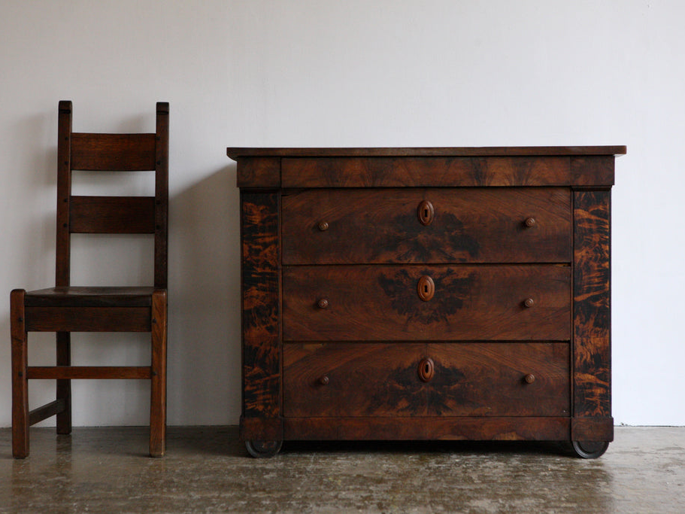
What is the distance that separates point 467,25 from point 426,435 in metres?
1.60

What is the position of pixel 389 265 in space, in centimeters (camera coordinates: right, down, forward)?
(15, 3, 197)

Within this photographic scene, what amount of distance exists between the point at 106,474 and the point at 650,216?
222cm

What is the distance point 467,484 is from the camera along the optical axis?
1764mm

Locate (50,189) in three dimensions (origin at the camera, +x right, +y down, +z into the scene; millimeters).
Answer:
(-1187, -275, 2429)

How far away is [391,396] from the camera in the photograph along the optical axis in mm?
1962

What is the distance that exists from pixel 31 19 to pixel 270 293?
61.2 inches

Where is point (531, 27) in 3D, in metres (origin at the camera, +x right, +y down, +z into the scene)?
(0.77, -0.93, 2.42)

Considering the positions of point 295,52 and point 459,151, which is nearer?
point 459,151

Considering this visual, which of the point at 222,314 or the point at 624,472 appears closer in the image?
the point at 624,472

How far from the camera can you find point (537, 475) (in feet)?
6.03

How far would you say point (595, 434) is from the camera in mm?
1943

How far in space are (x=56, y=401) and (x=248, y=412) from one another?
837mm

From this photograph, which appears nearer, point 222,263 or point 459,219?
point 459,219

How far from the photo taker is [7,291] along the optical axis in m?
2.43

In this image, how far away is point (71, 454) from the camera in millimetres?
2071

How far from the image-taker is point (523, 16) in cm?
243

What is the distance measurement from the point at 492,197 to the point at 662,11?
1.21 metres

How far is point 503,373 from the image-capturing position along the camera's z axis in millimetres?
1959

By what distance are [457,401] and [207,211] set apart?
123cm

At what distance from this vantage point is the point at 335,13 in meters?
2.42
